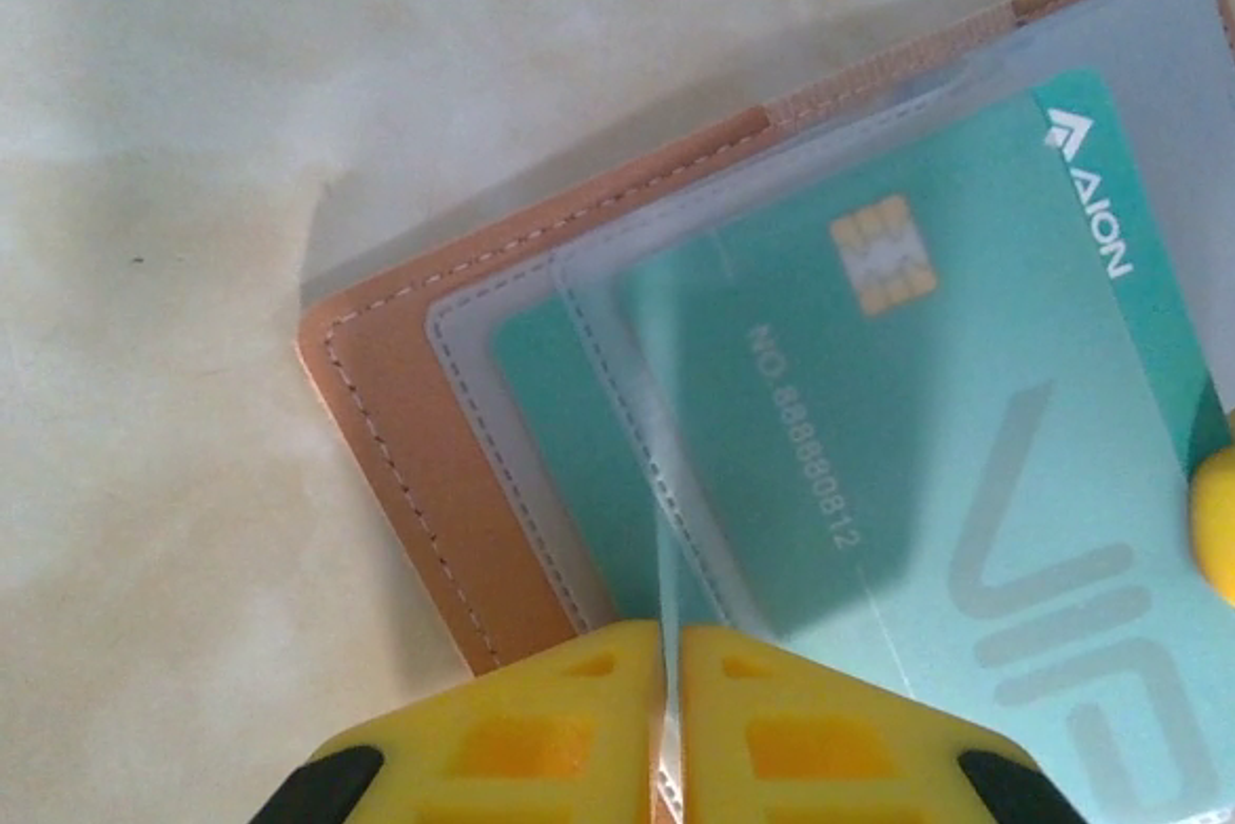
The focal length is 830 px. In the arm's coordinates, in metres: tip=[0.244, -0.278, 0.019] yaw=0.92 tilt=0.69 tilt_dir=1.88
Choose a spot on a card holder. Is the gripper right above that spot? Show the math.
Card holder: at (403, 422)
Spot straight below the gripper: (642, 651)
Gap right in the picture ≈ -0.028 m
Gap up in the picture ≈ 0.027 m
Picture right, in the arm's axes = (cos(yaw), sin(yaw)) = (cos(0.92), sin(0.92)) = (0.606, 0.796)
Picture up, in the arm's axes = (-sin(yaw), cos(yaw)) = (-0.796, 0.606)
Move = gap right * picture right + gap up * picture up = -0.028 * (0.606, 0.796) + 0.027 * (-0.796, 0.606) = (-0.038, -0.006) m
Target = tip + move = (0.244, -0.278) + (-0.038, -0.006) = (0.206, -0.284) m
Distance to move = sqrt((-0.038)^2 + (-0.006)^2) = 0.038 m
Lined up (within 0.02 m)? 0.038 >= 0.02, so no
